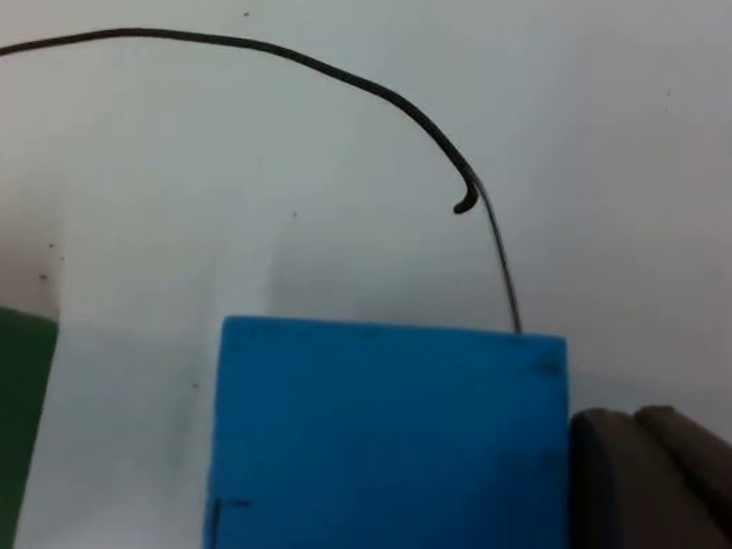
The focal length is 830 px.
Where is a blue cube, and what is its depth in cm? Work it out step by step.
Pixel: (385, 433)
Endpoints: (214, 432), (567, 436)
Apparent size = √((567 - 214)² + (436 - 432)²) = 353 px
Real size ≈ 4.5 cm
Distance from the camera = focal length × real size / apparent size = 830 × 4.5 / 353 = 10.6 cm
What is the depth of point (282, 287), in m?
0.177
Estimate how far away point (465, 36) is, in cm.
18.5
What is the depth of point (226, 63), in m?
0.191
